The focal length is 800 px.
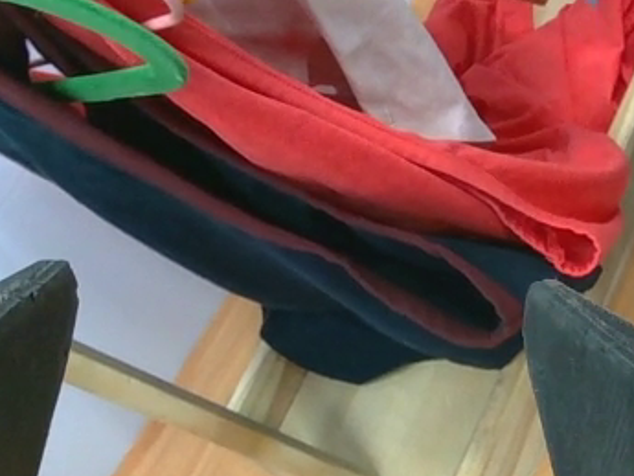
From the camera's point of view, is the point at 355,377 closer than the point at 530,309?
No

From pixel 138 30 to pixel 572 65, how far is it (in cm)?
44.4

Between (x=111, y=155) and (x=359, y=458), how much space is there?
1.170 ft

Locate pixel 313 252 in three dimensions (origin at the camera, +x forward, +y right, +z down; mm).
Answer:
(355, -2, 6)

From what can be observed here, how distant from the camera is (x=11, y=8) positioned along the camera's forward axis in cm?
25.6

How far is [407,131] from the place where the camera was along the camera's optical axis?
349 millimetres

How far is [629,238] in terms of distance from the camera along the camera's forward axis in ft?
1.662

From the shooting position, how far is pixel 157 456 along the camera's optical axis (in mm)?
756

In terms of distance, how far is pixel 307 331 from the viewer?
597 millimetres

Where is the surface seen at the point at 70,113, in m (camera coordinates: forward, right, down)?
(0.295, -0.093, -0.047)

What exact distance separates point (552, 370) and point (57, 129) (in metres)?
0.220

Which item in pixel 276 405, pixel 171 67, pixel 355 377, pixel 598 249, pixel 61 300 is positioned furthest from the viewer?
pixel 276 405

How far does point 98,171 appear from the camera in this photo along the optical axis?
32.1cm

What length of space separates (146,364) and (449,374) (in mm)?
336

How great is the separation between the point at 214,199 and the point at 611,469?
0.793 ft

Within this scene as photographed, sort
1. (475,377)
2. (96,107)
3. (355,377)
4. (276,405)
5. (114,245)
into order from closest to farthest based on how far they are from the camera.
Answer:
(96,107), (475,377), (355,377), (276,405), (114,245)

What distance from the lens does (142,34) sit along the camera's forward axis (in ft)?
0.717

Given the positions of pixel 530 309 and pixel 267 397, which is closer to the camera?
pixel 530 309

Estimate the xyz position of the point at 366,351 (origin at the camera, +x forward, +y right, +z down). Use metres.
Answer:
(0.588, 0.036, 0.082)

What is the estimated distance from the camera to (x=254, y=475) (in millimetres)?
658

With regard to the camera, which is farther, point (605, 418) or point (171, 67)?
point (171, 67)

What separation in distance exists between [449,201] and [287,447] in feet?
0.730

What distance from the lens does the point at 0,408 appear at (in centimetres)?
11.4
